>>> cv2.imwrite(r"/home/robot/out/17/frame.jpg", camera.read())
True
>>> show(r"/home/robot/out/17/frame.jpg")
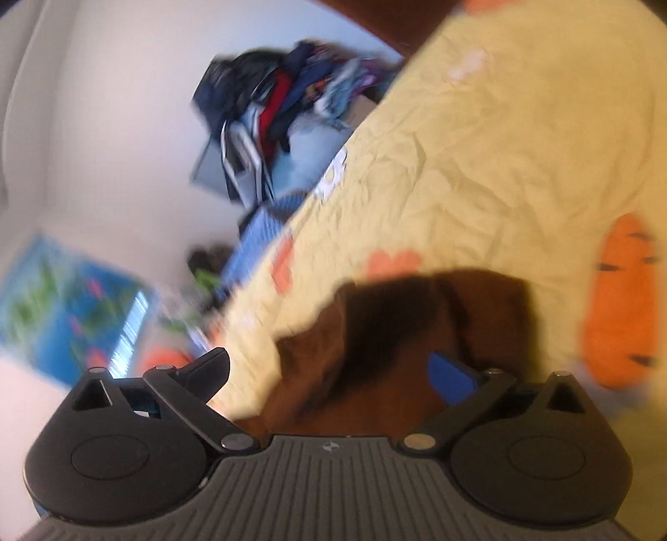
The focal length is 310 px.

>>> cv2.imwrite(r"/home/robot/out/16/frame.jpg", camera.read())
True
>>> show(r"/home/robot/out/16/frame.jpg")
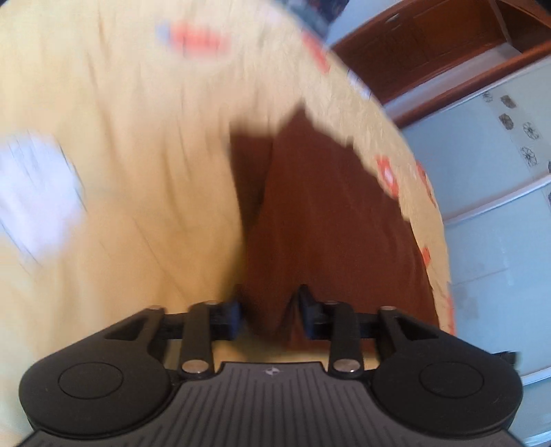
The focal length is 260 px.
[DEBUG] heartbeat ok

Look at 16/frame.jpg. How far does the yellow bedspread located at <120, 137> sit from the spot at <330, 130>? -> approx 0.30 m
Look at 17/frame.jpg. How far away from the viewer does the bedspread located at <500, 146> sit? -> Close to 0.19 m.
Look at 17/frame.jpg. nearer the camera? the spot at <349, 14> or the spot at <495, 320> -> The spot at <495, 320>.
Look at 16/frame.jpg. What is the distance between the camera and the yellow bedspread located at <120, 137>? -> It's roughly 0.14 m from the lens.
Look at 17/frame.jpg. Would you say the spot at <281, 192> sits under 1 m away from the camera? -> nope
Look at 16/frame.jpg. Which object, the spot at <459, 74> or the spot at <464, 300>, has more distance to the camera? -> The spot at <459, 74> lies farther out.
